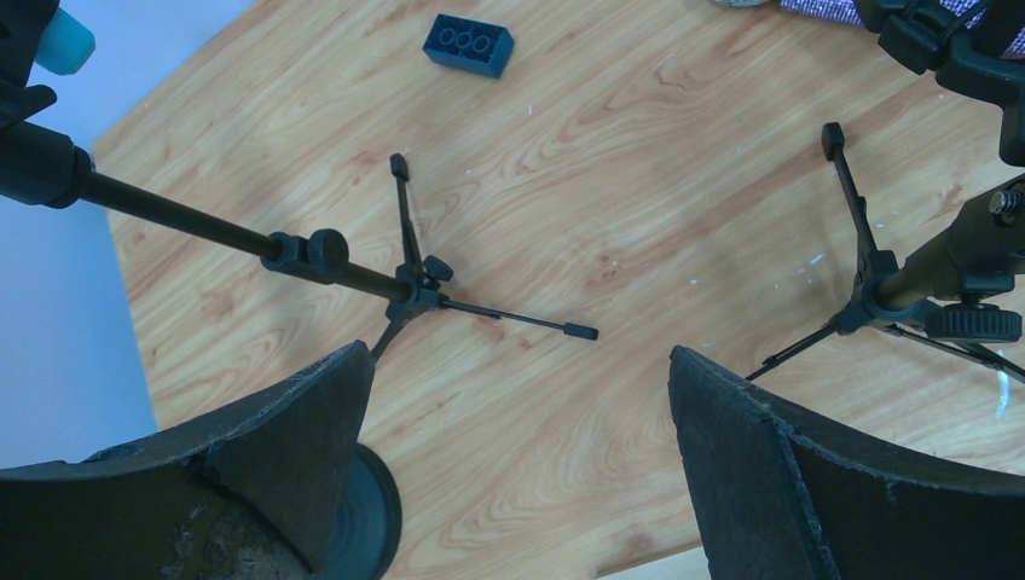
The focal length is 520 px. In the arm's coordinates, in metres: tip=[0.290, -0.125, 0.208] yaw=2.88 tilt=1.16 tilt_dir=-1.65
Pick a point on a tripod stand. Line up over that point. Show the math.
Tripod stand: pixel (962, 268)
Spot straight below the gripper: (633, 391)
Gap right in the picture ~ 0.121 m
Gap up in the picture ~ 0.026 m
Picture right, in the arm's axes = (cos(yaw), sin(yaw)) = (cos(2.88), sin(2.88)) = (-0.966, 0.259)
Picture up, in the arm's axes = (-sin(yaw), cos(yaw)) = (-0.259, -0.966)
Move = gap right * picture right + gap up * picture up = 0.121 * (-0.966, 0.259) + 0.026 * (-0.259, -0.966) = (-0.124, 0.006) m
New position = tip + move = (0.290, -0.125) + (-0.124, 0.006) = (0.166, -0.119) m
Length of the move = sqrt((-0.124)**2 + 0.006**2) = 0.124 m
Lined up already (within 0.02 m)? 0.124 >= 0.02, so no
